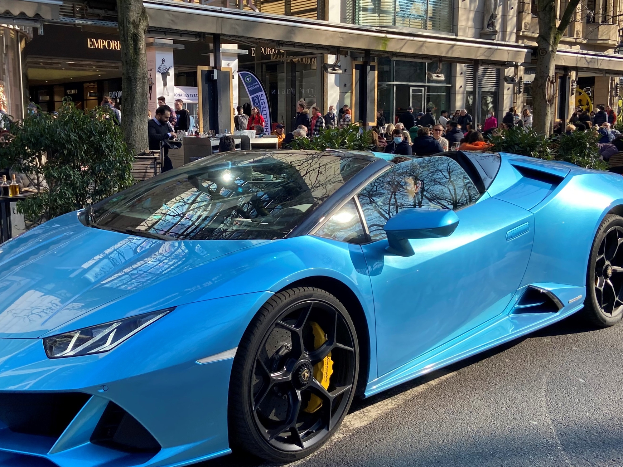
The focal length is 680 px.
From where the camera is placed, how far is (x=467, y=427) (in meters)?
3.28

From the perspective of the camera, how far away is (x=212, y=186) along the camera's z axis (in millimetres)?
3682

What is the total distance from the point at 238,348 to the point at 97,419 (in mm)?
572

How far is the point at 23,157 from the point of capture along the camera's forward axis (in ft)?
22.3

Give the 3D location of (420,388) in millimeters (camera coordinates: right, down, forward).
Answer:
(585, 842, 3753)

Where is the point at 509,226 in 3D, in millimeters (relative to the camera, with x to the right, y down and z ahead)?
(1100, -40, 3879)

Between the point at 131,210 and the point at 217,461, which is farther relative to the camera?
the point at 131,210

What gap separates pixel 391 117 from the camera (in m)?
26.3

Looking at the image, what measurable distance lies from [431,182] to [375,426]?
4.68ft

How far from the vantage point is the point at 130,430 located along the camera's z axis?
239 centimetres

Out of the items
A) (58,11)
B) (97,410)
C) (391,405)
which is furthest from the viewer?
(58,11)

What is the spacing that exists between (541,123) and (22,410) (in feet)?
42.3

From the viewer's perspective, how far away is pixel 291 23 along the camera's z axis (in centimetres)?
1408

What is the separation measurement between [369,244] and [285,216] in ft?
1.36

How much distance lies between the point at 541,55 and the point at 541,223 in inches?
431

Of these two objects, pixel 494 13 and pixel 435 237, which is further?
pixel 494 13

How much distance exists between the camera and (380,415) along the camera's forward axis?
11.1 ft

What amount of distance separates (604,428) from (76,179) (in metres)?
5.36

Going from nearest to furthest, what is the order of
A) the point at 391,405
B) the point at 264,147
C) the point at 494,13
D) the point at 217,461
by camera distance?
the point at 217,461 → the point at 391,405 → the point at 264,147 → the point at 494,13

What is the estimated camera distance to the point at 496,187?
4145mm

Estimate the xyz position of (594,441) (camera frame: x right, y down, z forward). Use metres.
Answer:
(1.27, 0.93, 3.17)

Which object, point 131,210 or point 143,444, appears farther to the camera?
point 131,210

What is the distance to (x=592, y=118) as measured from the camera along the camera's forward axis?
25.1 meters
